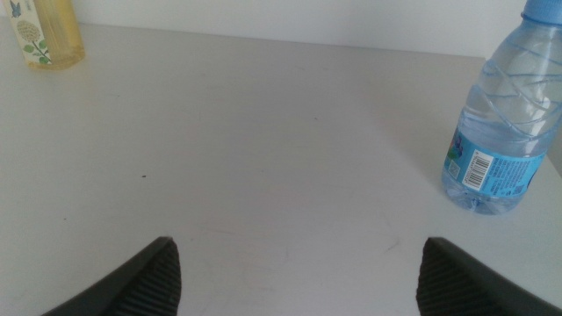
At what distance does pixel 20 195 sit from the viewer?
1.084 feet

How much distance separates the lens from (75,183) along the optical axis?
34.4cm

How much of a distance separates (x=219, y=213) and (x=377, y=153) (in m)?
0.17

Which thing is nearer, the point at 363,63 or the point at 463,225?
the point at 463,225

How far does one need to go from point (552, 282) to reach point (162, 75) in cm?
45.6

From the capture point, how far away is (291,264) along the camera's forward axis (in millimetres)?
286

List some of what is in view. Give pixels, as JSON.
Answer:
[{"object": "small clear blue-labelled bottle", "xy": [504, 123]}]

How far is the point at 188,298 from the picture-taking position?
0.26m

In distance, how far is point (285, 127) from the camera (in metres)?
0.43

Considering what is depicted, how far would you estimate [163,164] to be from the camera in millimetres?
370

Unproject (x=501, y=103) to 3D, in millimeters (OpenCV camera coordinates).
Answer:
(155, -38, 280)

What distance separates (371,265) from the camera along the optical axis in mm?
289

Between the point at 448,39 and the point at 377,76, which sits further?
the point at 448,39

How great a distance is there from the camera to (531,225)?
326mm

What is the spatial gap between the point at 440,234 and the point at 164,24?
20.09 inches

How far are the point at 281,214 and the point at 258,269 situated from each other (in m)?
0.06

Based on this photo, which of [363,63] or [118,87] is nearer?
[118,87]

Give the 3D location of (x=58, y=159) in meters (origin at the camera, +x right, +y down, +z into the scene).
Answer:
(-0.206, 0.002, 0.369)
